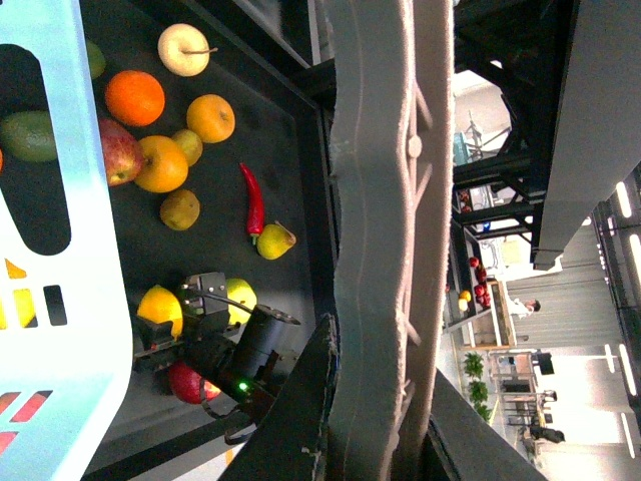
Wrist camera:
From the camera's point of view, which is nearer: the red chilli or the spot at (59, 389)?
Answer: the spot at (59, 389)
